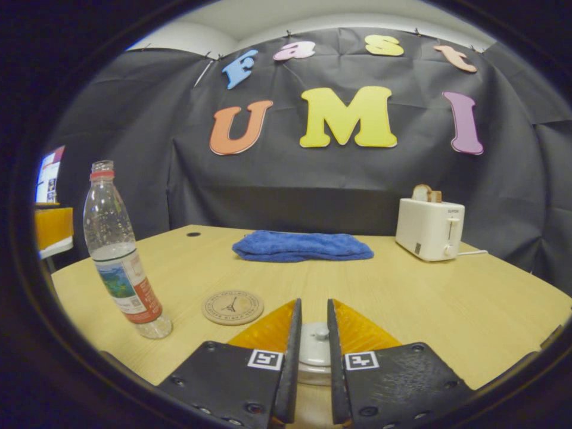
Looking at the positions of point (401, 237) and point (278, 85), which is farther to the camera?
point (278, 85)

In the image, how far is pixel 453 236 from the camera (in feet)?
1.165

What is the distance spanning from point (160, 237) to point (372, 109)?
0.981 metres

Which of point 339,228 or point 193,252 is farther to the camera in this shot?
point 339,228

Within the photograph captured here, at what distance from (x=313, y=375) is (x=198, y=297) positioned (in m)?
0.258

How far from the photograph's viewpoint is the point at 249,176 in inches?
31.76

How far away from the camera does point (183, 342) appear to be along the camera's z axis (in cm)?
15.4

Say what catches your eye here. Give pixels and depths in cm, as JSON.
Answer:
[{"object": "white toaster", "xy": [429, 229], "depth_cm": 38.2}, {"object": "round coaster", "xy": [232, 307], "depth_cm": 23.6}, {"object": "blue towel", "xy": [303, 245], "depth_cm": 48.2}, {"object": "white teapot lid", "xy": [314, 353], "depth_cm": 7.9}]

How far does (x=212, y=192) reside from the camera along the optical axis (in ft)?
2.928

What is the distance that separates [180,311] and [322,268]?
11.63 inches

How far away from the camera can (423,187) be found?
476mm

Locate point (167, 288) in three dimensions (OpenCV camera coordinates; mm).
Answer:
(-219, 141, 281)

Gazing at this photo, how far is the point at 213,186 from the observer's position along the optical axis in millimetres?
885

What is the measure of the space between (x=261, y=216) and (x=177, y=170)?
23.13 inches

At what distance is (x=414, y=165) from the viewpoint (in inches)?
22.20

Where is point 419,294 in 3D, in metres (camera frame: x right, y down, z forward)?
(0.221, 0.149, 0.248)

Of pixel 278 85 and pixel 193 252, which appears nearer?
pixel 193 252

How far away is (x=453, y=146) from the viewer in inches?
18.93
